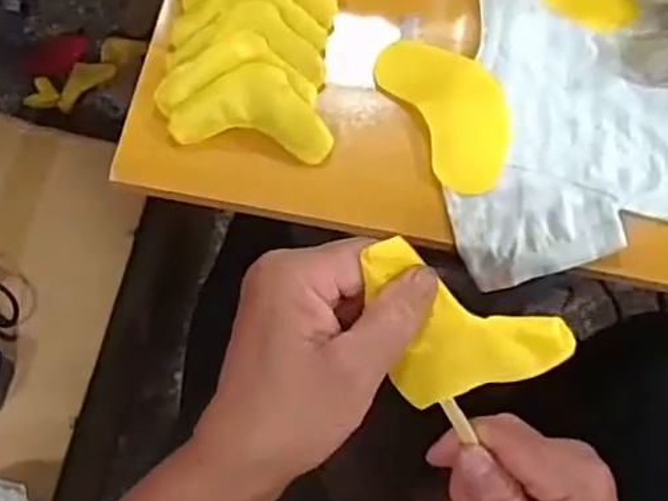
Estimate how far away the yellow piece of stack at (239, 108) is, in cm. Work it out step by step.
Edge pixels: (167, 118), (333, 145)
True size ≈ 11.3 cm
Size in pixels = √((333 - 167)² + (145 - 118)²) = 168 px
Focal length ≈ 740 px
Distance from the camera = focal length · true size / size in pixels = 740 · 11.3 / 168 = 49.8 cm
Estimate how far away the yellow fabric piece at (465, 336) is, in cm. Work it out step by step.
Edge pixels: (390, 381), (567, 325)
True size ≈ 7.6 cm
Size in pixels = √((567 - 390)² + (381 - 325)²) = 186 px
Distance from the camera = focal length · true size / size in pixels = 740 · 7.6 / 186 = 30.2 cm
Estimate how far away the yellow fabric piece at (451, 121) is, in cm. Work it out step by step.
Edge pixels: (397, 41), (493, 187)
True size ≈ 11.9 cm
Size in pixels = √((493 - 397)² + (187 - 41)²) = 175 px
Distance from the camera = focal length · true size / size in pixels = 740 · 11.9 / 175 = 50.3 cm
